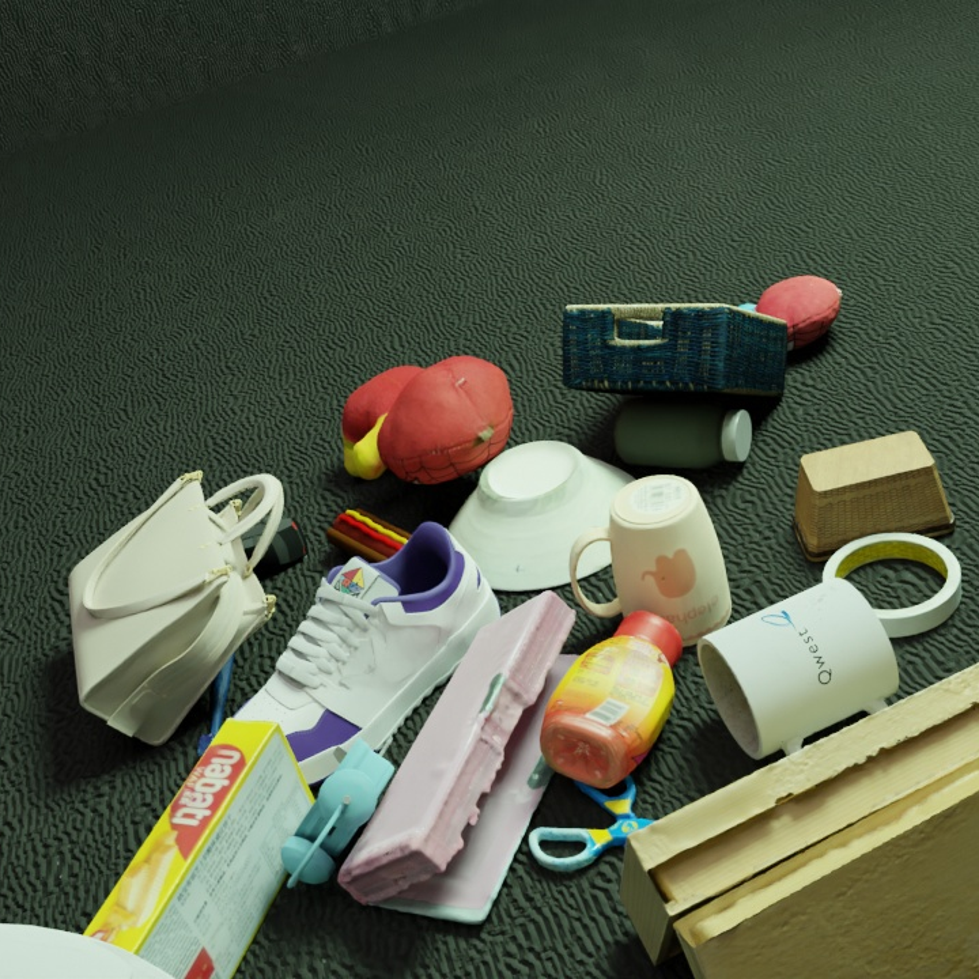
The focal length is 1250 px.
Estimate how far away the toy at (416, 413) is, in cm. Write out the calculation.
Endpoints: (341, 420), (512, 420)
Real span ≈ 15.3 cm
Span in the image = 512 − 341 = 171 px
Depth = focal length × real span ÷ span in the image = 1250 × 15.3 ÷ 171 = 111.8 cm
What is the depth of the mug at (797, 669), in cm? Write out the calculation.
Endpoints: (717, 708), (887, 629)
Real span ≈ 11.8 cm
Span in the image = √((887 − 717)² + (708 − 629)²) = 187 px
Depth = focal length × real span ÷ span in the image = 1250 × 11.8 ÷ 187 = 78.9 cm
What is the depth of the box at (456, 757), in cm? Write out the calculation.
Endpoints: (554, 591), (374, 905)
Real span ≈ 24.0 cm
Span in the image = √((554 − 374)² + (905 − 591)²) = 362 px
Depth = focal length × real span ÷ span in the image = 1250 × 24.0 ÷ 362 = 82.9 cm
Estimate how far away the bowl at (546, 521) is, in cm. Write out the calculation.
Endpoints: (451, 521), (609, 520)
Real span ≈ 13.1 cm
Span in the image = √((609 − 451)² + (521 − 520)²) = 158 px
Depth = focal length × real span ÷ span in the image = 1250 × 13.1 ÷ 158 = 103.6 cm
